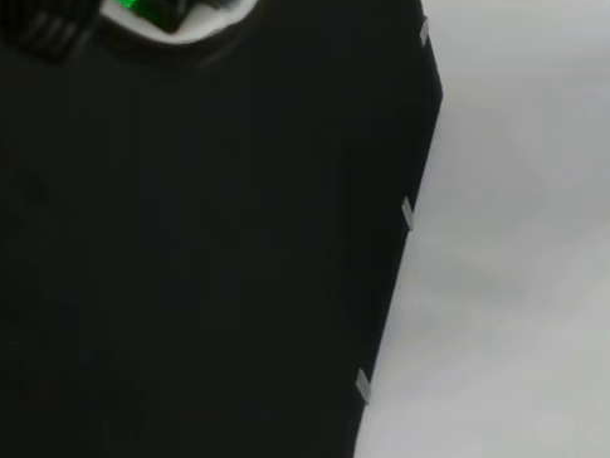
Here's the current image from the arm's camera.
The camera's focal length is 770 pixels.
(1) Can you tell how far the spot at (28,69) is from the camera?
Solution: ~402 mm
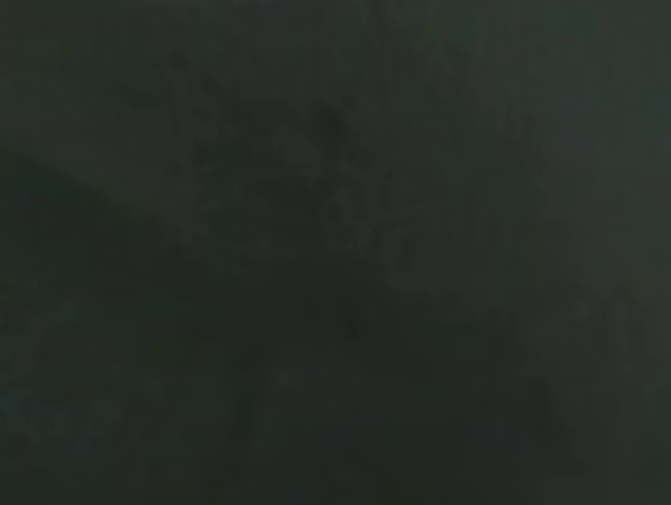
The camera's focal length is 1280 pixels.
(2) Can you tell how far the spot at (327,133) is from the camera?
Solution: ~411 mm
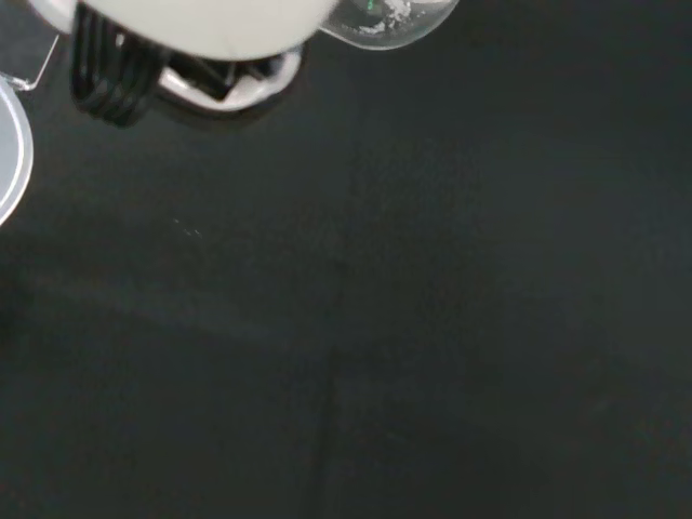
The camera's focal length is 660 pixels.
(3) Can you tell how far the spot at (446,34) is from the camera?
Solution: ~587 mm
